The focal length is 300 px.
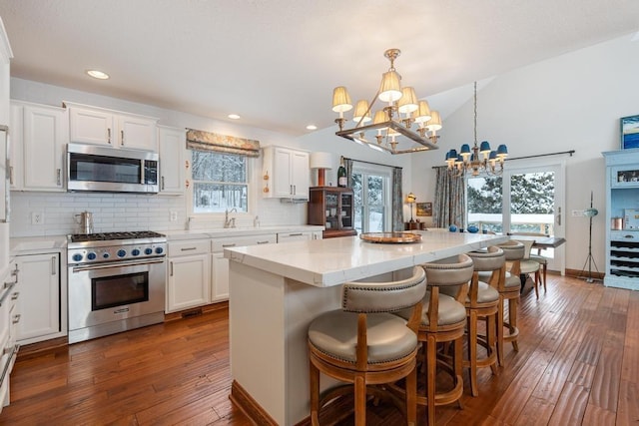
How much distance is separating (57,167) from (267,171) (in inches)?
97.8

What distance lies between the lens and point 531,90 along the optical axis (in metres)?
5.87

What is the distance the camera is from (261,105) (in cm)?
370

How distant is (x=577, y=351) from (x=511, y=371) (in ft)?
2.76

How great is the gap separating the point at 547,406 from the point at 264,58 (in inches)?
129

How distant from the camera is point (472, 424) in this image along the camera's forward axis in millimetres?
1691

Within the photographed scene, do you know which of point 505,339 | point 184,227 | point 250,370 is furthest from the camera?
point 184,227

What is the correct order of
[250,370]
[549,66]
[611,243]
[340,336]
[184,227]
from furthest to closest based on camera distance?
[549,66], [611,243], [184,227], [250,370], [340,336]

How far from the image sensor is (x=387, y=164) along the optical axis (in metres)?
7.17

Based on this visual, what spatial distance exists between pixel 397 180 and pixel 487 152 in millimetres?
2970

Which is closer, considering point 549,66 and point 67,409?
point 67,409

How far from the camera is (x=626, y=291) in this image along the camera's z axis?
443 cm

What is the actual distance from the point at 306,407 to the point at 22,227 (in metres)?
3.34

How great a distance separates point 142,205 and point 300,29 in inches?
111

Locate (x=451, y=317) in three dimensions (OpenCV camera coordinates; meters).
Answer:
(0.74, 0.59, 1.66)

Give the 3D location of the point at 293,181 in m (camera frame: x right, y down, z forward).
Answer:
(-0.43, -0.51, 4.77)

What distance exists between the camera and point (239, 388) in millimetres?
1891

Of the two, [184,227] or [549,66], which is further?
[549,66]

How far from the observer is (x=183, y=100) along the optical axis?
11.7 ft

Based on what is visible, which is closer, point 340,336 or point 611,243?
point 340,336

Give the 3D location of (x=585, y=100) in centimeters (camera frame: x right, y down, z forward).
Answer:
(475, -201, 529)

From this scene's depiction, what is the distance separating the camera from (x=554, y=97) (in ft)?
18.4

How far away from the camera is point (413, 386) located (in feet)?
5.05
